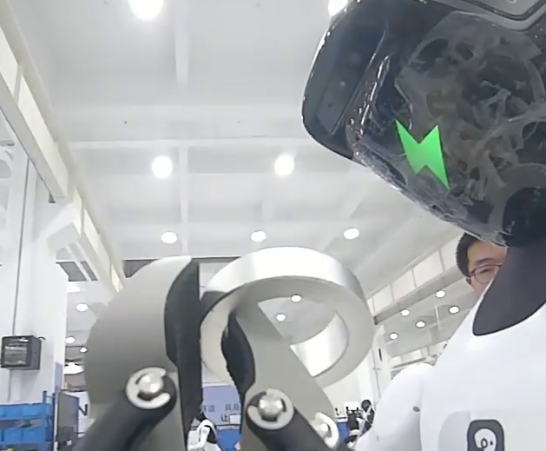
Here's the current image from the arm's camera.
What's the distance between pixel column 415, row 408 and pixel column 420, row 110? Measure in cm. 30 centimetres
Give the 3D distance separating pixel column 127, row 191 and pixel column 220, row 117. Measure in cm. 203 centimetres
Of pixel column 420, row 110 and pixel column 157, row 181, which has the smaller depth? pixel column 420, row 110
